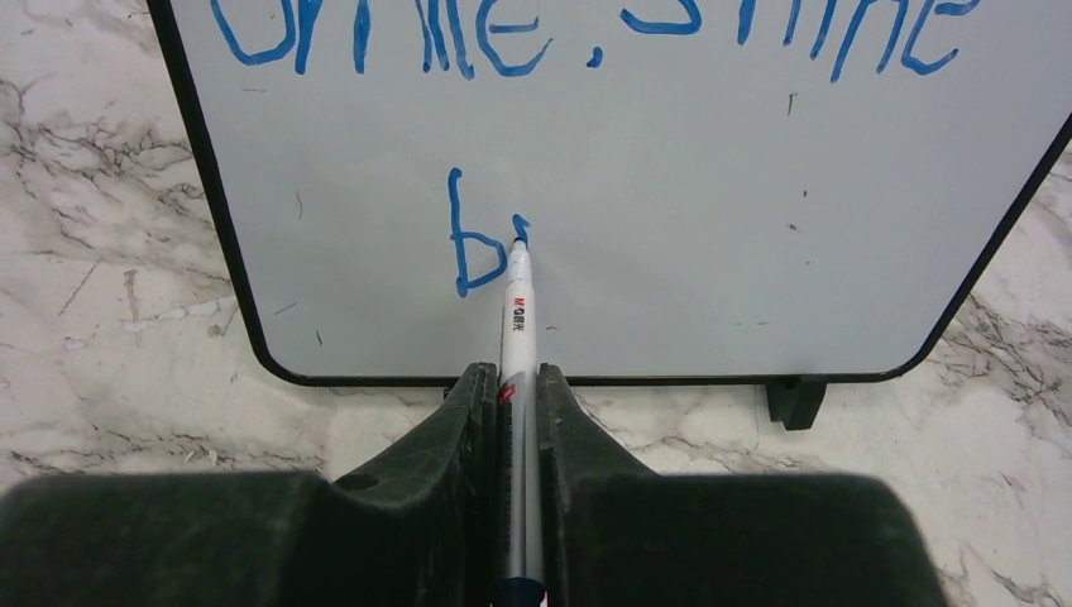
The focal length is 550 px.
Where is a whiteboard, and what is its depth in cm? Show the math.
Location: (765, 161)
Edges: (206, 192), (1030, 192)
Span in the image = 1030 - 206 = 824 px
Physical span ≈ 29.3 cm
Distance from the camera = focal length * physical span / span in the image = 550 * 29.3 / 824 = 19.6 cm
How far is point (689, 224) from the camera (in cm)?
20.1
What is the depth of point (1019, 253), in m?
0.34
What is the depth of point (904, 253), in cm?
21.5
